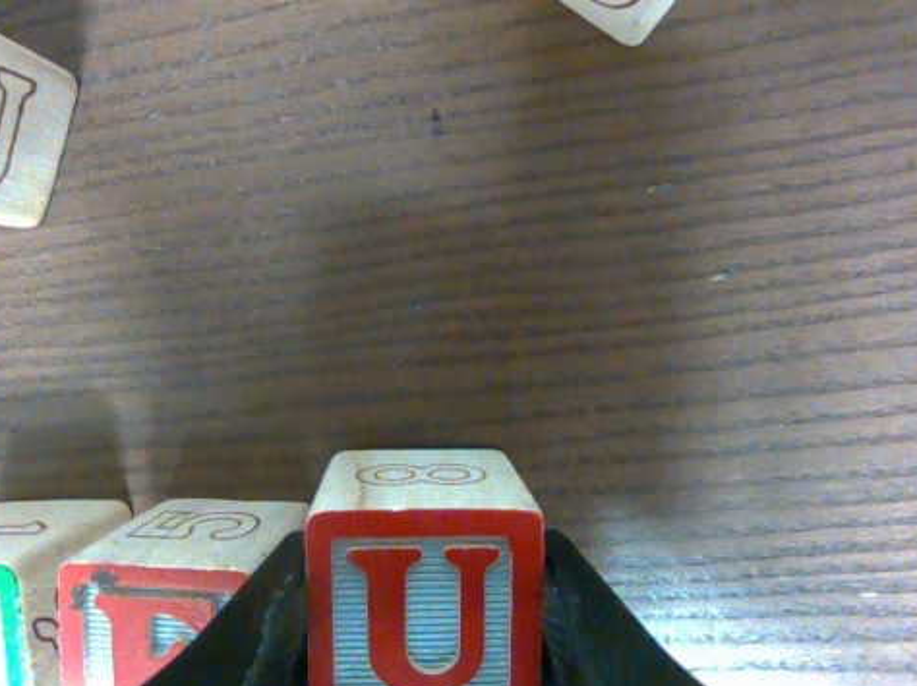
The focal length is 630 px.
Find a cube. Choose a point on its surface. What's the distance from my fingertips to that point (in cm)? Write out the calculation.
Where the fingertips would meet: at (405, 571), depth ≈ 9.5 cm
Cube: at (428, 524), depth ≈ 7.8 cm
Forward = object depth - fingertip depth = 7.8 - 9.5 = -1.7 cm
Right of the fingertips ≈ 0.3 cm
Down from the fingertips ≈ -1.2 cm
Straight-line distance = √(forward² + right² + down²) = √((-1.7)² + 0.3² + (-1.2)²) = 2.1 cm
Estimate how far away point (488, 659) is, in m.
0.079
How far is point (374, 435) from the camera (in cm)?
11.2
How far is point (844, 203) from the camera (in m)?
0.099
